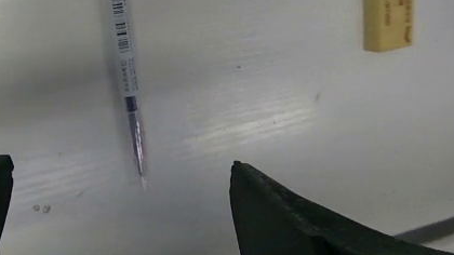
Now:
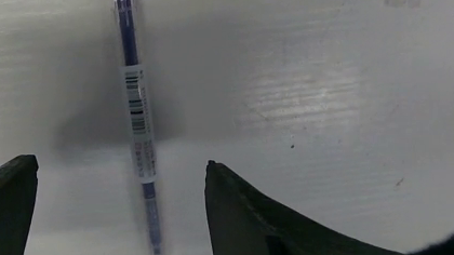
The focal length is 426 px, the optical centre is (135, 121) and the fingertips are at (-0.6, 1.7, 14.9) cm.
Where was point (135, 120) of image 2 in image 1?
[120, 41]
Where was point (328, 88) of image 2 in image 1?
[257, 18]
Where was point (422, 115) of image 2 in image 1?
[326, 38]
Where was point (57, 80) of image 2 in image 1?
[56, 12]
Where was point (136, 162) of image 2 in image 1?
[122, 79]
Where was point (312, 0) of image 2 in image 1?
out of view
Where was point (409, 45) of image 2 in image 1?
out of view
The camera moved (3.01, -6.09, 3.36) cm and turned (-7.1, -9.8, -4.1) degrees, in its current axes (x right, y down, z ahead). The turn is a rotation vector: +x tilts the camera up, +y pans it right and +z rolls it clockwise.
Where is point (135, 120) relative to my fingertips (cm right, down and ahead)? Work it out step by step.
Same point in image 1: (120, 41)
Lens distortion: small
Without the rotation = (120, 41) rotated by (7.1, 9.8, 4.1) degrees = (202, -15)
Parallax in y = -15 - 120 = -135 px
Pixels from centre = -15 - 121 = -136 px
Depth = (focal length * move down - pixels from centre * move ahead) / parallax = (426 * (-6.09) - (-136) * 3.36) / (-135) = (-2594.34 - (-456.96)) / (-135) = -2137.38 / (-135) = 15.8 cm
Right of the camera = (x - centre x) * depth / focal length = (135 - 135) * 15.8 / 426 = 0.0 cm
Down from the camera = (y - centre y) * depth / focal length = (120 - 121) * 15.8 / 426 = 0.0 cm
Offset = (right, down, depth) - fingertips = (0.0, 0.0, 15.8) - (-0.6, 1.7, 14.9) = (0.6, -1.7, 0.9) cm
Between the fingers? no
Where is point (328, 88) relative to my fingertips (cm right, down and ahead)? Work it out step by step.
Same point in image 1: (257, 18)
Lens distortion: small
Without the rotation = (257, 18) rotated by (7.1, 9.8, 4.1) degrees = (358, -37)
Parallax in y = -37 - 88 = -125 px
Pixels from centre = -37 - 121 = -158 px
Depth = (focal length * move down - pixels from centre * move ahead) / parallax = (426 * (-6.09) - (-158) * 3.36) / (-125) = (-2594.34 - (-530.88)) / (-125) = -2063.46 / (-125) = 16.5 cm
Right of the camera = (x - centre x) * depth / focal length = (328 - 135) * 16.5 / 426 = 7.5 cm
Down from the camera = (y - centre y) * depth / focal length = (88 - 121) * 16.5 / 426 = -1.3 cm
Offset = (right, down, depth) - fingertips = (7.5, -1.3, 16.5) - (-0.6, 1.7, 14.9) = (8.1, -3.0, 1.6) cm
Between the fingers? no
